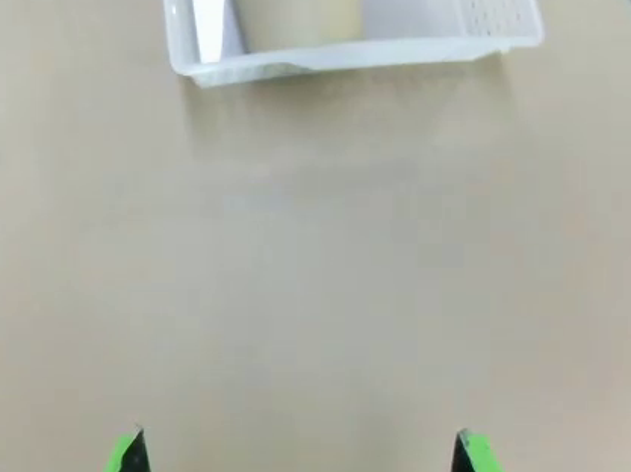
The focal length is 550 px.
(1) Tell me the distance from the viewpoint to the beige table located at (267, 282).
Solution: 312 mm from the camera.
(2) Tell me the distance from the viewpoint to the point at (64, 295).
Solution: 296 mm from the camera.
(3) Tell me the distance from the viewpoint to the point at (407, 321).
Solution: 316 mm from the camera.
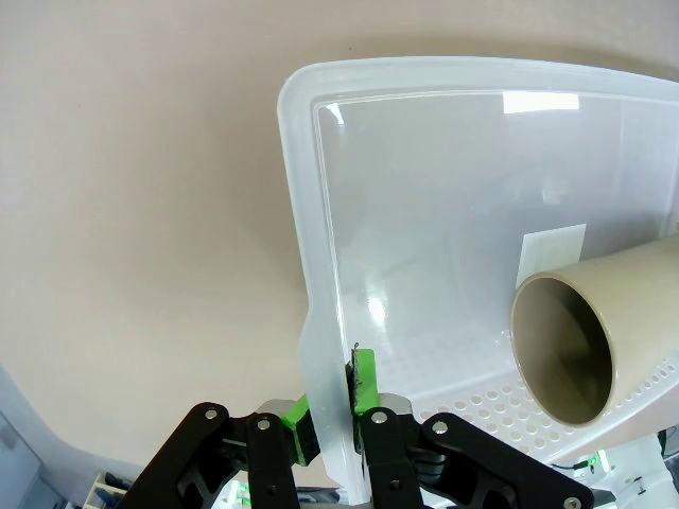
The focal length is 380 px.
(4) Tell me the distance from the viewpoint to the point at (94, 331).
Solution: 294 mm from the camera.
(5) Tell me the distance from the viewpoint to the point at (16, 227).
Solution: 244 mm from the camera.
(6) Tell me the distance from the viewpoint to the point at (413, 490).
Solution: 75 mm from the camera.
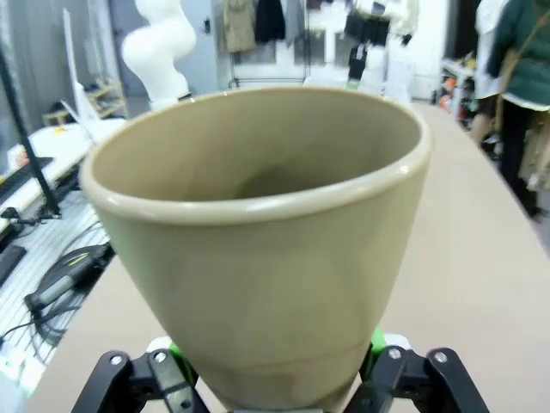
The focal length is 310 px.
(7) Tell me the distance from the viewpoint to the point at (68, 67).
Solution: 2349 mm from the camera.
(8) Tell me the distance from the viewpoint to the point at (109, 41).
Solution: 3693 mm from the camera.
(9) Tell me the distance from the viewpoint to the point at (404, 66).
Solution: 3054 mm from the camera.
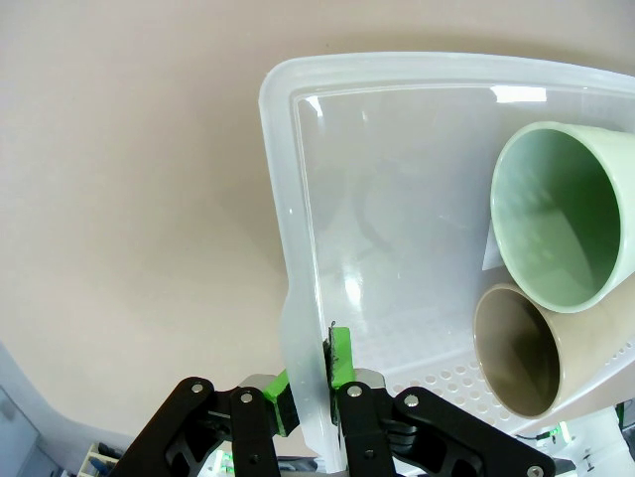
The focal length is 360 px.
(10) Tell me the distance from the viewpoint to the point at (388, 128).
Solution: 174 mm from the camera.
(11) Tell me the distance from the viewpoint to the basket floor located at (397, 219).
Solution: 197 mm from the camera.
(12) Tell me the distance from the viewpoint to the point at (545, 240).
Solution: 167 mm from the camera.
